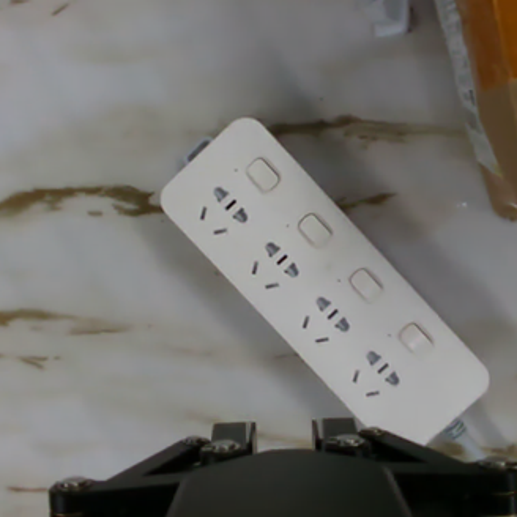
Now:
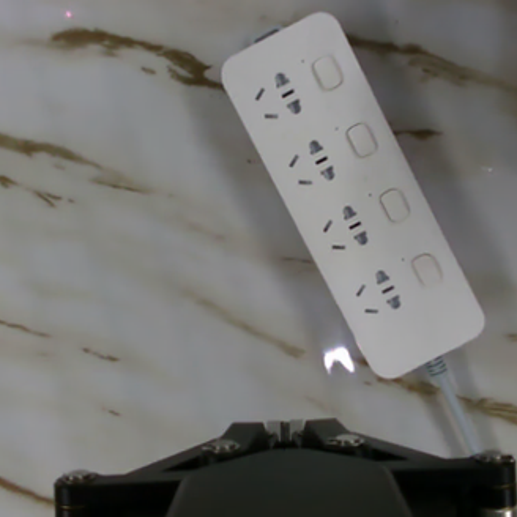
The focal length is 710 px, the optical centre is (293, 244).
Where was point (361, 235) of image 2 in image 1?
[342, 322]
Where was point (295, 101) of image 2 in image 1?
[240, 210]
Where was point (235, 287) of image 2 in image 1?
[236, 398]
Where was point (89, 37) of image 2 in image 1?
[30, 197]
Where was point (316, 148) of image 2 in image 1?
[273, 250]
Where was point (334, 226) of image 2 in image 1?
[312, 320]
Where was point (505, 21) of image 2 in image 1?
[428, 67]
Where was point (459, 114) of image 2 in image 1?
[408, 171]
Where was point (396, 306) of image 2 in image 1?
[395, 382]
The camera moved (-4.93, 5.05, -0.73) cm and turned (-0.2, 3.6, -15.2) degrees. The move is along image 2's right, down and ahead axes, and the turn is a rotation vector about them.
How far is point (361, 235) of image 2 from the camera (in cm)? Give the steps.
Same point in image 1: (342, 322)
Lens distortion: small
With the camera's turn undone = (342, 322) rotated by (0.2, -3.6, 15.2) degrees = (276, 324)
Shift in y = 324 - 235 = 89 px
Pixels from centre = 324 - 244 = 80 px
Depth = (focal length * move down - pixels from centre * move ahead) / shift = (710 * 5.05 - 80 * (-0.73)) / 89 = (3585.5 - (-58.4)) / 89 = 3643.9 / 89 = 40.9 cm
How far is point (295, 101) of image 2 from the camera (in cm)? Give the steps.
Same point in image 1: (240, 210)
Lens distortion: small
With the camera's turn undone = (240, 210) rotated by (0.2, -3.6, 15.2) degrees = (207, 189)
Shift in x = 207 - 295 = -88 px
Pixels from centre = 207 - 293 = -86 px
Depth = (focal length * move right - pixels from centre * move ahead) / shift = (710 * (-4.93) - (-86) * (-0.73)) / (-88) = (-3500.3 - 62.78) / (-88) = -3563.08 / (-88) = 40.5 cm
